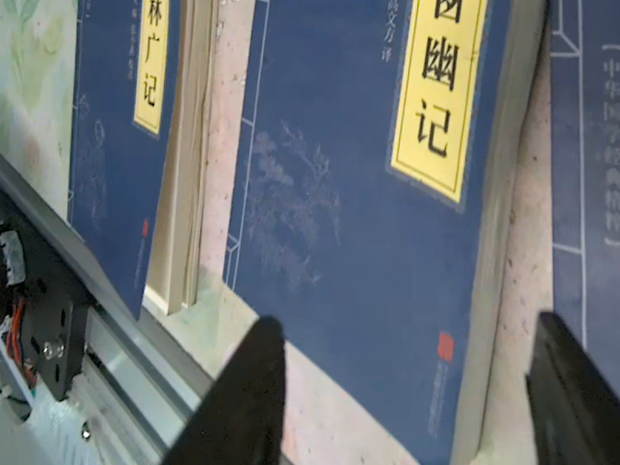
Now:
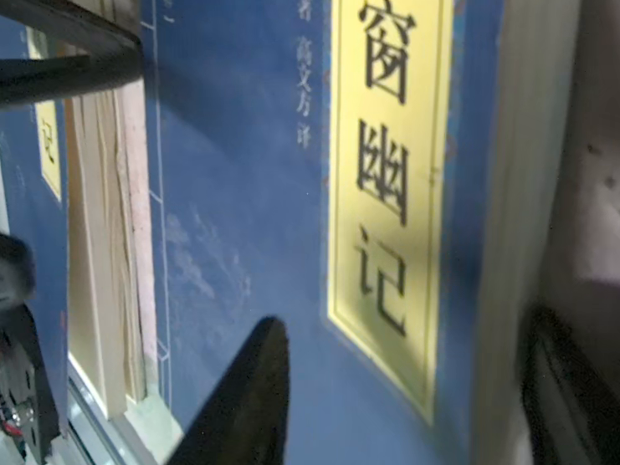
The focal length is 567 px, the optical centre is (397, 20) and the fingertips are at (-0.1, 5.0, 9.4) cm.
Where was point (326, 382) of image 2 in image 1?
[386, 209]
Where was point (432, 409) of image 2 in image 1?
[459, 194]
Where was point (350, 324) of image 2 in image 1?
[407, 164]
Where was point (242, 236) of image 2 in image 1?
[325, 132]
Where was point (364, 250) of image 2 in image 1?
[422, 113]
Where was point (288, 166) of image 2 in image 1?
[371, 76]
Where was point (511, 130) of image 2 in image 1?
[505, 29]
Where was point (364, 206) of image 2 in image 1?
[425, 87]
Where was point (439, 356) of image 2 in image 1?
[468, 160]
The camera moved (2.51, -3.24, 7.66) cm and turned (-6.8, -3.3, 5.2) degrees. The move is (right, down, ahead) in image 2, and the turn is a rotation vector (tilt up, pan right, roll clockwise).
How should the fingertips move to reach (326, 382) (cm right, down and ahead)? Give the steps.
Same point in image 1: (386, 209)
Lens distortion: small
Without the rotation = (386, 209) rotated by (6.8, 3.3, -5.2) degrees = (432, 136)
Shift in y = 136 - 382 = -246 px
Pixels from centre = 136 - 20 = 116 px
Depth = (focal length × move down - pixels from centre × move ahead) / shift = (567 × (-3.24) - 116 × 7.66) / (-246) = (-1837.08 - 888.56) / (-246) = -2725.64 / (-246) = 11.1 cm
Right of the camera ≈ -1.4 cm
Down from the camera ≈ 6.6 cm
From the fingertips = (right, down, depth) - fingertips = (-1.4, 6.6, 11.1) - (-0.1, 5.0, 9.4) = (-1.3, 1.6, 1.7) cm
Between the fingers? no
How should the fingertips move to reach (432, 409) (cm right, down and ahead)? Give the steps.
Same point in image 1: (459, 194)
Lens distortion: small
Without the rotation = (459, 194) rotated by (6.8, 3.3, -5.2) degrees = (502, 116)
Shift in y = 116 - 409 = -293 px
Pixels from centre = 116 - 20 = 96 px
Depth = (focal length × move down - pixels from centre × move ahead) / shift = (567 × (-3.24) - 96 × 7.66) / (-293) = (-1837.08 - 735.36) / (-293) = -2572.44 / (-293) = 8.8 cm
Right of the camera ≈ 0.5 cm
Down from the camera ≈ 5.6 cm
From the fingertips = (right, down, depth) - fingertips = (0.5, 5.6, 8.8) - (-0.1, 5.0, 9.4) = (0.6, 0.6, -0.6) cm
Between the fingers? yes
